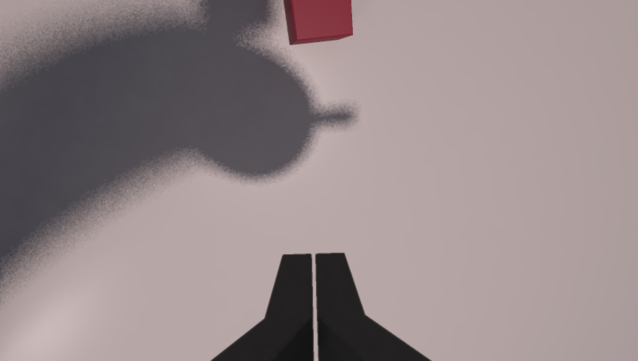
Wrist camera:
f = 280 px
Given the gripper's current pointing direction, how far ahead of the fingertips is the cube? Answer in centimeters. Number only.
Answer:
9.8
Given the gripper's current pointing direction, how far ahead of the fingertips is point (229, 113)? Answer in centimeters. Number only.
Answer:
12.2
Given the gripper's current pointing direction, how far ahead of the fingertips is point (268, 13)? Answer in centimeters. Number only.
Answer:
12.6
Given the gripper's current pointing direction, how far ahead of the fingertips is point (211, 299)? Answer in centimeters. Number only.
Answer:
11.9
